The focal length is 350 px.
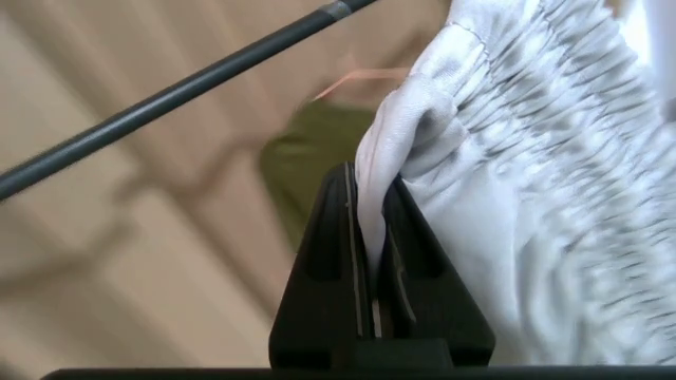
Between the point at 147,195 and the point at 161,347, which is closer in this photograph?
the point at 147,195

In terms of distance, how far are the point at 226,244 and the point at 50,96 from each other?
14.48 inches

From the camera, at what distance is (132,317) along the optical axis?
0.64m

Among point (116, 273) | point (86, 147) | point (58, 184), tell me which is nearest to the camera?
point (86, 147)

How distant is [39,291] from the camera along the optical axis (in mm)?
509

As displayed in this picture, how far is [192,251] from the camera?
0.54 metres

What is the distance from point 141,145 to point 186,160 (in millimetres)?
73

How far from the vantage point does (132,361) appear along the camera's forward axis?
63.3 centimetres

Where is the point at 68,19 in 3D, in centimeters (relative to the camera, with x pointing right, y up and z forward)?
(-33.5, 21.8, 43.5)

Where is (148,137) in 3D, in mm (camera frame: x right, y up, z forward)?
(-289, 83, 540)

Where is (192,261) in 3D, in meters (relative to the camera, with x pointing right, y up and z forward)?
(-0.220, -0.112, 0.542)

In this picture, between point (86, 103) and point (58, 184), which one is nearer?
point (86, 103)

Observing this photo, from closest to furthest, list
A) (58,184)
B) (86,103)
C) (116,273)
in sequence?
(86,103) → (58,184) → (116,273)

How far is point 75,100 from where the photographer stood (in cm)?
39.9

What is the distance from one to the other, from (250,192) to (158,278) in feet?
0.76

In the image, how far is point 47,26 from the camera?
0.42m

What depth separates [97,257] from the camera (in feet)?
1.89

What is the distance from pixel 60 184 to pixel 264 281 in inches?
16.00

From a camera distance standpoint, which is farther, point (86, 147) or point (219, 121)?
point (219, 121)

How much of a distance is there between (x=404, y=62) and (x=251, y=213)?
16.66 inches

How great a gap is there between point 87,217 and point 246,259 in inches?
11.31

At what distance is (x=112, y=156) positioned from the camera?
43.6 cm

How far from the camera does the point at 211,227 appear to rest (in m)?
0.64
